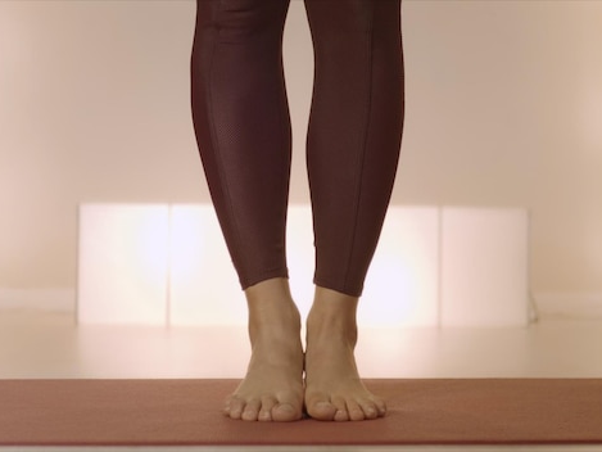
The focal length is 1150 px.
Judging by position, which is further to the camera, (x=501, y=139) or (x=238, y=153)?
(x=501, y=139)

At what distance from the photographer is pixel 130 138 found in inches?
151

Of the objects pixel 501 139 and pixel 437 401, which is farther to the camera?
pixel 501 139

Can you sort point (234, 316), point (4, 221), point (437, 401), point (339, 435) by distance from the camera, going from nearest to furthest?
point (339, 435), point (437, 401), point (234, 316), point (4, 221)

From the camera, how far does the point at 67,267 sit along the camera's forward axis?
151 inches

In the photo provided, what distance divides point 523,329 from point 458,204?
2.30 ft

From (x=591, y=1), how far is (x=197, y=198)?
1475 mm

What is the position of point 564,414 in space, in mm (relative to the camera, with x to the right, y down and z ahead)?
(293, 209, 1284)

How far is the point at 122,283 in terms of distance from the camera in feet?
10.6

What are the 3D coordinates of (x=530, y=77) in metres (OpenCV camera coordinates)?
(0.77, -0.50, 3.87)

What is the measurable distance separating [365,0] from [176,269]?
2018 mm

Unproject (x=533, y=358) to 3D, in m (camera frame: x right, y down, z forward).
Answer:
(0.45, 0.26, 2.25)

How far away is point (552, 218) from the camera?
3.86 meters

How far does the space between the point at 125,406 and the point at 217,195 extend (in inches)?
10.6

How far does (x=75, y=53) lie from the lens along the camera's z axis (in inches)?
151

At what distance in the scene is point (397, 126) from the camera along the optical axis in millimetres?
1329

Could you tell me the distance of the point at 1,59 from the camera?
3.84 meters

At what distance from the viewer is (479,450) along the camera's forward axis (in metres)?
1.07

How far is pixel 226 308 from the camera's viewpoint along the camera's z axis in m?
3.22

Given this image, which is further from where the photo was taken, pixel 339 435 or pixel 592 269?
pixel 592 269

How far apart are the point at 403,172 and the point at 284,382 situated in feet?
8.45

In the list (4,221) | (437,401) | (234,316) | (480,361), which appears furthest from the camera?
(4,221)

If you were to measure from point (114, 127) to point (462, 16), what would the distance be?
4.01ft
